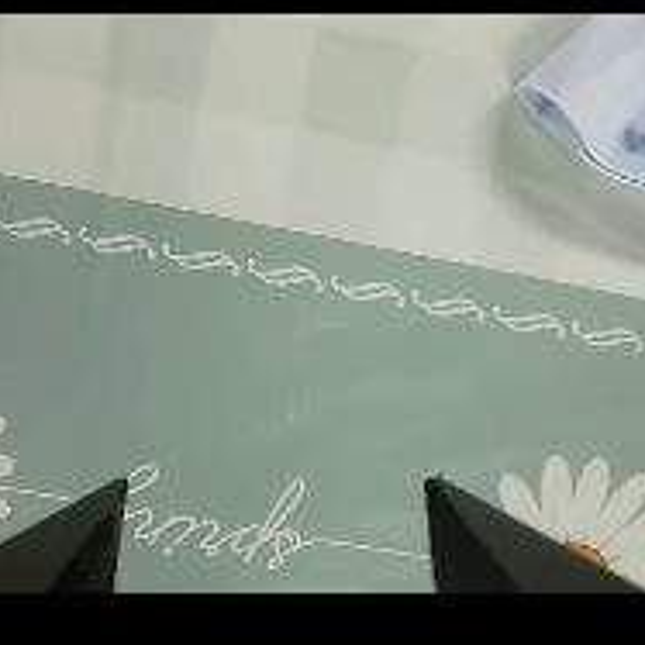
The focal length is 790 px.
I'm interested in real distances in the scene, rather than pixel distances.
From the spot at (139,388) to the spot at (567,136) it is 20.7 cm.
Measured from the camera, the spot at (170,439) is 34.4 cm away.
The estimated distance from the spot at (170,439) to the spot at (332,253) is 10.8 cm.
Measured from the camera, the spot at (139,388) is 33.8 cm away.
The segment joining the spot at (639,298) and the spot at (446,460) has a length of 10.8 cm.
